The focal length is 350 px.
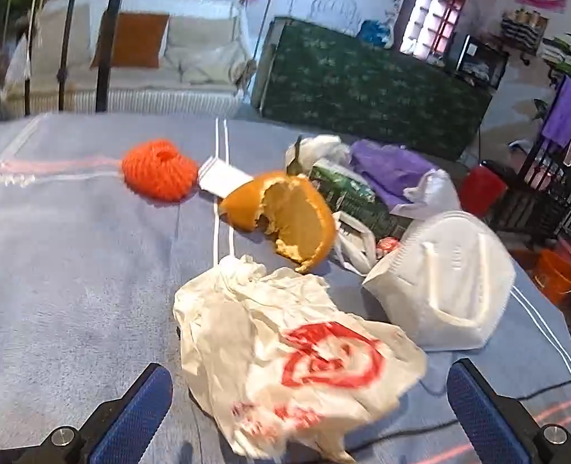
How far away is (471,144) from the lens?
268.6 centimetres

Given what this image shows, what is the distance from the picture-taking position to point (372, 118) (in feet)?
7.82

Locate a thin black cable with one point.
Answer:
(420,430)

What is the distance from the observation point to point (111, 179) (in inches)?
12.78

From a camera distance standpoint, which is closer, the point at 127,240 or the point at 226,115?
the point at 127,240

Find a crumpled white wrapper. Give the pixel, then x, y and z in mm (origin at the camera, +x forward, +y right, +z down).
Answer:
[298,356], at (136, 5, 51)

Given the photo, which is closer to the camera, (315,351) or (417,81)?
(315,351)

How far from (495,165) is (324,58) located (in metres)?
1.27

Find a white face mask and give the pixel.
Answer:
(443, 277)

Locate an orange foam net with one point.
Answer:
(160, 171)

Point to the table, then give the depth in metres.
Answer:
[29,255], 0.209 metres

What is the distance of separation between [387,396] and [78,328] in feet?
0.58

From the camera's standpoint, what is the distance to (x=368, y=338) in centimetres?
14.6

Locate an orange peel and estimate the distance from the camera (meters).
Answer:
(292, 221), 0.287 meters

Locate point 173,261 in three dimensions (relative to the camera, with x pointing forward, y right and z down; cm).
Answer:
(24.9, -8.4, 2.0)

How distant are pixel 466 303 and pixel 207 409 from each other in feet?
0.55

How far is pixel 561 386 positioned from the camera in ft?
0.68

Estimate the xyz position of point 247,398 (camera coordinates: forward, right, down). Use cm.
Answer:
(12.4, -1.6, 6.5)

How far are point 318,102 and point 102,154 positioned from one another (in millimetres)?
2091

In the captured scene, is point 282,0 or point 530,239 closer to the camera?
point 530,239

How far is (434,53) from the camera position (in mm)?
2487

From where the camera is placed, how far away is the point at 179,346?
0.19m

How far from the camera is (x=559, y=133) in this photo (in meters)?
1.18
